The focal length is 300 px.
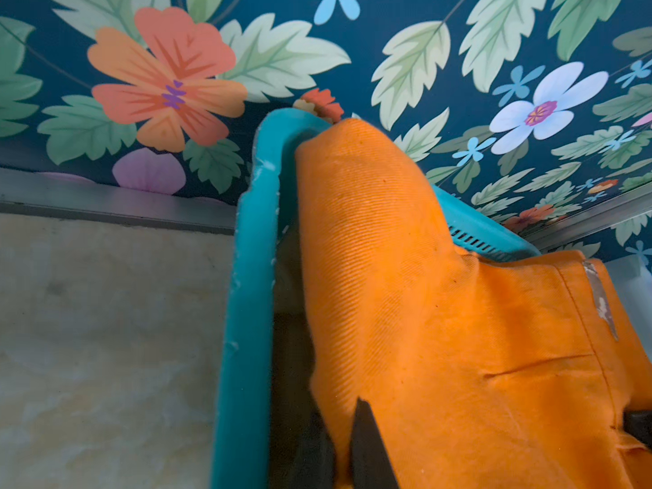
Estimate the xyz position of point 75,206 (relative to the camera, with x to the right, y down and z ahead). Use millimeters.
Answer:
(-153, -22, 198)

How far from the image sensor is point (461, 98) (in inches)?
8.13

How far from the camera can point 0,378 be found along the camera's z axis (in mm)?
146

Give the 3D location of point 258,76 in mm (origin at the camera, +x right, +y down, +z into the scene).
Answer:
(-36, -86, 167)

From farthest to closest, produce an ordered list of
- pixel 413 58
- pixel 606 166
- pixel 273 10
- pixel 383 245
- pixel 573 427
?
pixel 606 166 > pixel 573 427 > pixel 413 58 > pixel 273 10 > pixel 383 245

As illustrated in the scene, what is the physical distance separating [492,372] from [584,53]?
21.6 centimetres

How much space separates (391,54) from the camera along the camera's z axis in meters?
0.168

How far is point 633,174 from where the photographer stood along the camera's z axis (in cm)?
37.7

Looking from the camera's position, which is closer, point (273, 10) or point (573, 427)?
point (273, 10)

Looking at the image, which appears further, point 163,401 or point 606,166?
point 606,166

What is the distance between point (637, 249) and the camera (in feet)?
1.400

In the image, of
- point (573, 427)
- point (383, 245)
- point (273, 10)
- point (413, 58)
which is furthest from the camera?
point (573, 427)

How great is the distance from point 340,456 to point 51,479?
0.147 meters

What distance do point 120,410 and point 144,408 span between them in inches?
0.41

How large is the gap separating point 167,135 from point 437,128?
18.8 centimetres

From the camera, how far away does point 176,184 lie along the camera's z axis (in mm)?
229

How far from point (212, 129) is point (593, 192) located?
510mm

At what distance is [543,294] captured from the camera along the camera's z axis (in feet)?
0.781

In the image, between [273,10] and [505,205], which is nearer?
[273,10]

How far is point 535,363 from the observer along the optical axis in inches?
8.58

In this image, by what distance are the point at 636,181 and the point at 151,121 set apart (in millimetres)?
594

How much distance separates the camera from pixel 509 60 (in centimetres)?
18.5

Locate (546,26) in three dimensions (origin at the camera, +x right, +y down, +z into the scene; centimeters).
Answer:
(13.2, -12.2, 16.8)
